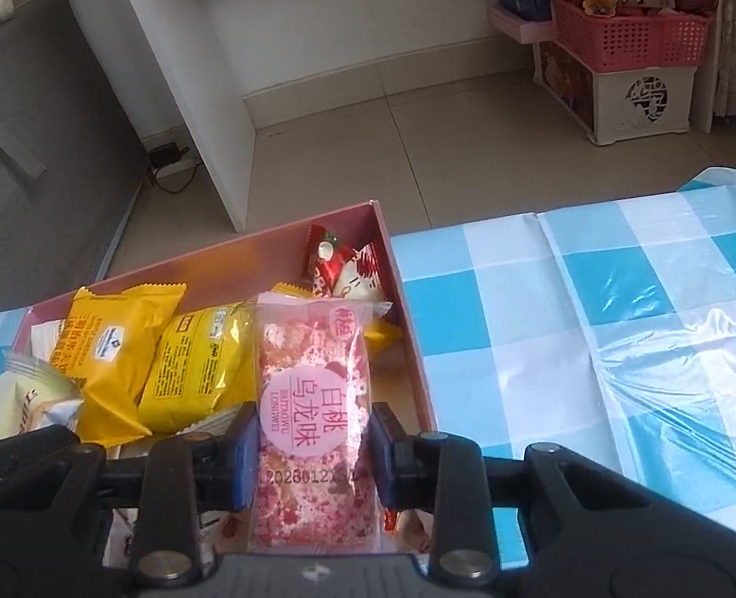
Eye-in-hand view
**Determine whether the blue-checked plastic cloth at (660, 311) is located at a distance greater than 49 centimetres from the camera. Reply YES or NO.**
NO

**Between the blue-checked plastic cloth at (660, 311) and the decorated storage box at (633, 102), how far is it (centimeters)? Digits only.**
75.6

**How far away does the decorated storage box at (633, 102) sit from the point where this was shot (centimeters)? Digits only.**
81.2

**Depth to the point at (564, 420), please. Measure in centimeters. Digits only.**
22.0

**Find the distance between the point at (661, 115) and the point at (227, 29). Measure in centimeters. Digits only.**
92.6

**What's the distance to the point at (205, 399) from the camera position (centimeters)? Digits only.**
24.2

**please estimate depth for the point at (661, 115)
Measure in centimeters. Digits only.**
83.1

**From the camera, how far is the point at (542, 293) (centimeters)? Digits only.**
27.3

